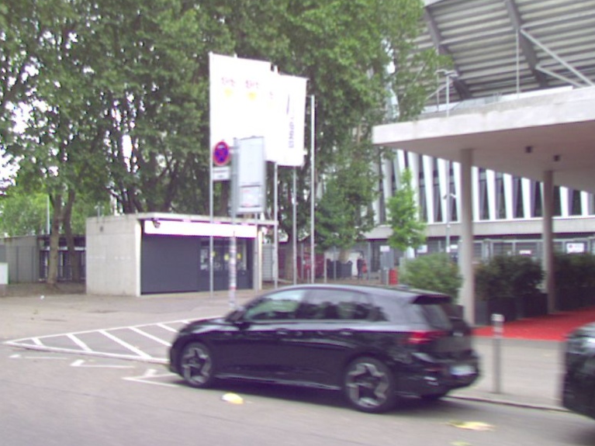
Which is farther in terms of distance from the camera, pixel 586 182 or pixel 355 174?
pixel 355 174

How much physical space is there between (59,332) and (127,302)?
1217cm

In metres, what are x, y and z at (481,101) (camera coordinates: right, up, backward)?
(17.33, 11.34, -78.06)

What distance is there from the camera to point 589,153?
20290 mm

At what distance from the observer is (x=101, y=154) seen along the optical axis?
128 feet

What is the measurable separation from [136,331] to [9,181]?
36.8 meters

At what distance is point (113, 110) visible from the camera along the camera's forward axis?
37638 mm

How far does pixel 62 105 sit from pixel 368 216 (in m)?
34.0

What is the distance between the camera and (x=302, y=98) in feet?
119

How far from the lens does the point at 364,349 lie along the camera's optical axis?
8.96m

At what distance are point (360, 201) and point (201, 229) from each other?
2070 centimetres

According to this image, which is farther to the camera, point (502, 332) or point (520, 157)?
point (520, 157)

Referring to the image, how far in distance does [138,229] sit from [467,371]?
2577cm

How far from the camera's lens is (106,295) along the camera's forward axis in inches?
1335

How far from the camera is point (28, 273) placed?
51.7m

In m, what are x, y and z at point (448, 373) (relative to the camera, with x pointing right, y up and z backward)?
(1.62, -1.61, -8.71)

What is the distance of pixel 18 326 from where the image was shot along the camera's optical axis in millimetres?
20405

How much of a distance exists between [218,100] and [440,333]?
80.9 feet

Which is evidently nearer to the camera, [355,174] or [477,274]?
[477,274]

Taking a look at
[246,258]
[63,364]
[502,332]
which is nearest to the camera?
[502,332]

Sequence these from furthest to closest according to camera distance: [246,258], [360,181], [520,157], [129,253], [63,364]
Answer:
[360,181] → [246,258] → [129,253] → [520,157] → [63,364]

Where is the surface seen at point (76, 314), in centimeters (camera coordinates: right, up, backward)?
(-730, -294, -2477)

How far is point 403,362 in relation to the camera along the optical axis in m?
8.64
